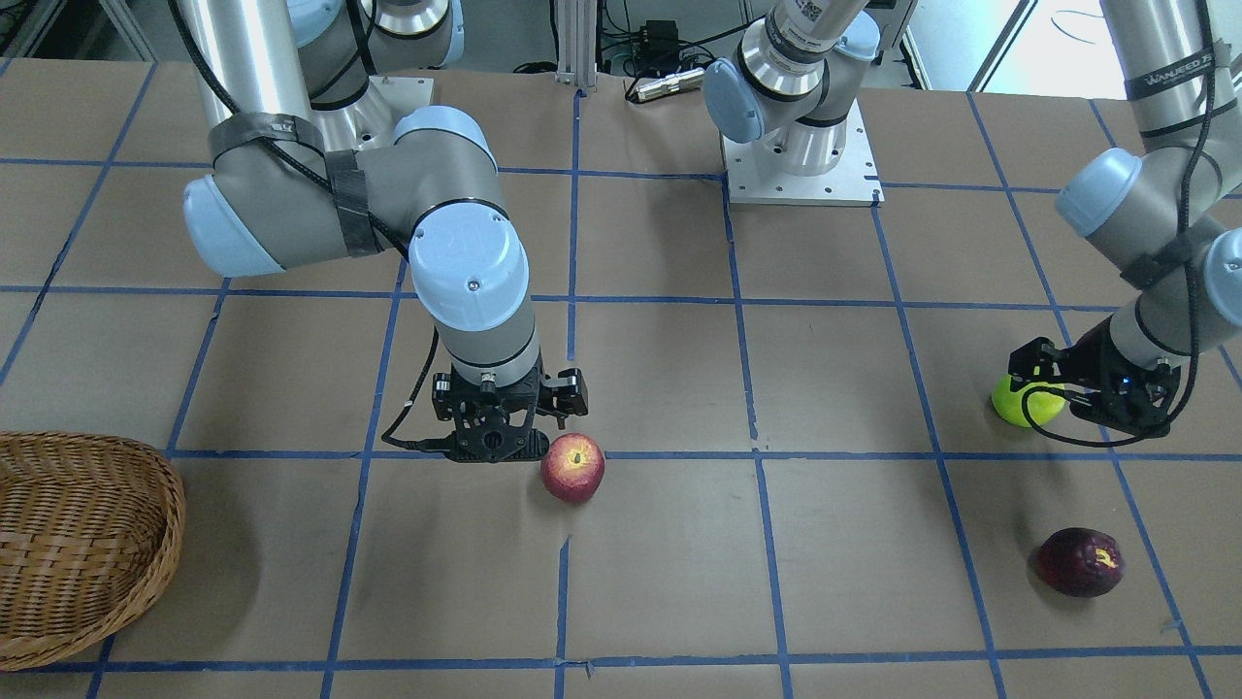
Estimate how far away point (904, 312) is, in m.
0.986
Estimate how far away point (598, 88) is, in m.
1.190
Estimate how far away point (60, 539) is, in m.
0.753
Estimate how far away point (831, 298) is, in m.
0.993
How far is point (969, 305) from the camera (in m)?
0.995
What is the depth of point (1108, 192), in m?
0.600
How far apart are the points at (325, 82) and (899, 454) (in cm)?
93.3
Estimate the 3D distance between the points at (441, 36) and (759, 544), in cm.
80.0
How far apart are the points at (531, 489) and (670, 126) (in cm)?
66.4
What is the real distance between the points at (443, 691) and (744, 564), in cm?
35.9
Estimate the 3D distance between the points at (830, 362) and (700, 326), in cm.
18.7
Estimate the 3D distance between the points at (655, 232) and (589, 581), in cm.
52.5
